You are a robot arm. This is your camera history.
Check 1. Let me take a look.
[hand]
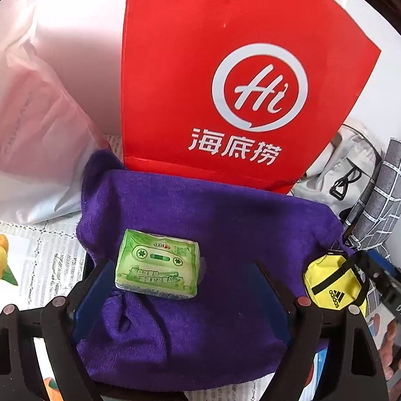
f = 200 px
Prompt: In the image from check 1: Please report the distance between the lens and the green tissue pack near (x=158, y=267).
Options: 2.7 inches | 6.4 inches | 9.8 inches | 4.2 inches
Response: 6.4 inches

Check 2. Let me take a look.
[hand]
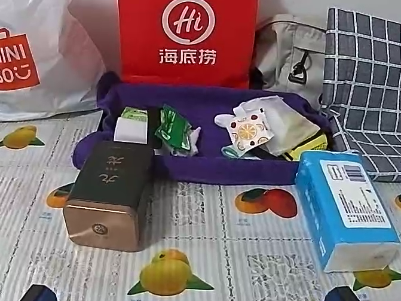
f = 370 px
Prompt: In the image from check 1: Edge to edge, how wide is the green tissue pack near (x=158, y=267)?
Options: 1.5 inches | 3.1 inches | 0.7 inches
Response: 3.1 inches

